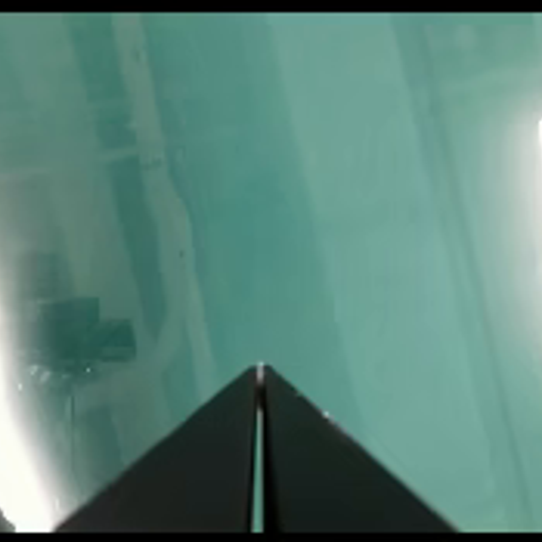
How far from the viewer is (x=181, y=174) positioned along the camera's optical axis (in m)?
0.434

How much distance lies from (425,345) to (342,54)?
0.621 feet

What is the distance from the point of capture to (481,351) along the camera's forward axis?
47.7 centimetres

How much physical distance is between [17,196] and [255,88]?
0.502 feet

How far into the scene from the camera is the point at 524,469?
0.479 metres

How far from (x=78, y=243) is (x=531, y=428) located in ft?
1.010

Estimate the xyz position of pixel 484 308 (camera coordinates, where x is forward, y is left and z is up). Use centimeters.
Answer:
(48.0, -13.7, -2.4)

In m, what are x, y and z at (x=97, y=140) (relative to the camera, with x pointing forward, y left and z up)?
(0.422, 0.098, 0.074)

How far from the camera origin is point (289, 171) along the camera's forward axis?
451mm

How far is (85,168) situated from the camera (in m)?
0.419

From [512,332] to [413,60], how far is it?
0.187 meters

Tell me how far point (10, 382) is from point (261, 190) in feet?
0.588

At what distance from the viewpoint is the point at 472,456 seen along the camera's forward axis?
18.48 inches

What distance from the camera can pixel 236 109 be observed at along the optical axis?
0.445 meters

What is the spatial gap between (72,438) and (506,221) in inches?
11.90

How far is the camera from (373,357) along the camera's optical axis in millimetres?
457

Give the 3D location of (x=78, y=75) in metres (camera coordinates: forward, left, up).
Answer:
(0.422, 0.109, 0.111)

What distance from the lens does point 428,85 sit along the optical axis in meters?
0.481
